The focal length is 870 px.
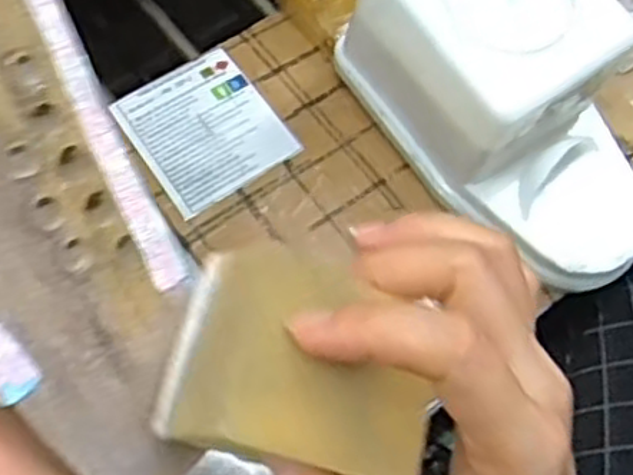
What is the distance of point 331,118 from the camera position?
19.37 inches

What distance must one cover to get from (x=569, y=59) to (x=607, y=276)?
11.9 cm

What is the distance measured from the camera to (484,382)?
0.717ft

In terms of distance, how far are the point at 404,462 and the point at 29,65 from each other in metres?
0.159

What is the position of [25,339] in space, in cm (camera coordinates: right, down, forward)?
(-8.0, 2.7, 24.9)

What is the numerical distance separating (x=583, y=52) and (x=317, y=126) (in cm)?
15.6

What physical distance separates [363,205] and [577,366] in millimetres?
180

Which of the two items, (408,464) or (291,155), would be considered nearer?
(408,464)

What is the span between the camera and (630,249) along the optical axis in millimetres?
446

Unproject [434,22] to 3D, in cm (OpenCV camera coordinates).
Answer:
(5.5, -10.0, 39.0)

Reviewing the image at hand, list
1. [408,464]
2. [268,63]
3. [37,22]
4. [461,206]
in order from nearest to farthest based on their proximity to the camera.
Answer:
[408,464], [37,22], [461,206], [268,63]

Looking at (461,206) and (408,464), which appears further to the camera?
(461,206)

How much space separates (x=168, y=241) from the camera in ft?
0.932

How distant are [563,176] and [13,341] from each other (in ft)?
0.992

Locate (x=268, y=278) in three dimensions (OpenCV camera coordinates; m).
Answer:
(-0.025, 0.019, 0.457)

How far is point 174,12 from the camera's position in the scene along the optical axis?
1.887 feet

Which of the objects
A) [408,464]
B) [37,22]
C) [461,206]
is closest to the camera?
[408,464]

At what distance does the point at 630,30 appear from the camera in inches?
15.98

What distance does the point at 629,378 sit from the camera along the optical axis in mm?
533

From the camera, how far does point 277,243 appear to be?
46.1 cm

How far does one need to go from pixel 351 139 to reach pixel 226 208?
8.1 cm

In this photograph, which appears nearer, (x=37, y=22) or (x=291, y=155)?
(x=37, y=22)

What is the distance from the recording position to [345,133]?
488mm
